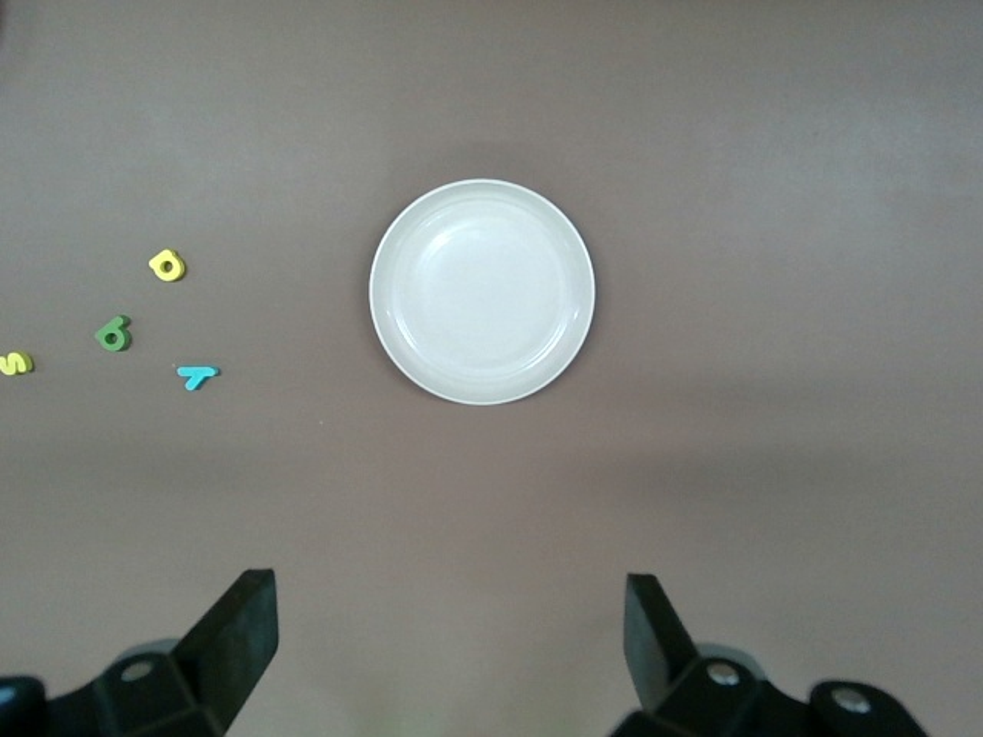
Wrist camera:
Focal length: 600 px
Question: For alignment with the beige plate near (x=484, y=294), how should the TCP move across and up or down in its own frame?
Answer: right: 5 mm and up: 85 mm

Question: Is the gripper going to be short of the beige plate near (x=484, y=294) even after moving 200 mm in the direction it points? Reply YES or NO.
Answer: YES

